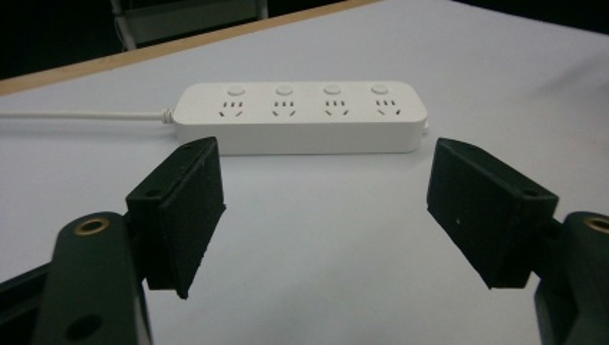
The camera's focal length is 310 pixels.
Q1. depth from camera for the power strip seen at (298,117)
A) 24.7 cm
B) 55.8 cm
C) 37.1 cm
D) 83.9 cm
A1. A

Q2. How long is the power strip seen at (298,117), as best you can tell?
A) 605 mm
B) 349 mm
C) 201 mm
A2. C

